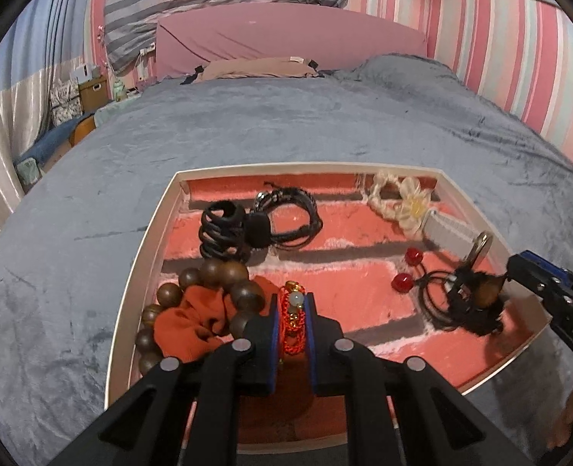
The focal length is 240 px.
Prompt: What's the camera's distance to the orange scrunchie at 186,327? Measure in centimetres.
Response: 10.6 centimetres.

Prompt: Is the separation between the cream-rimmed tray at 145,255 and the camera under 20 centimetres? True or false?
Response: True.

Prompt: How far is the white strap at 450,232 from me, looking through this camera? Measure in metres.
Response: 0.175 metres.

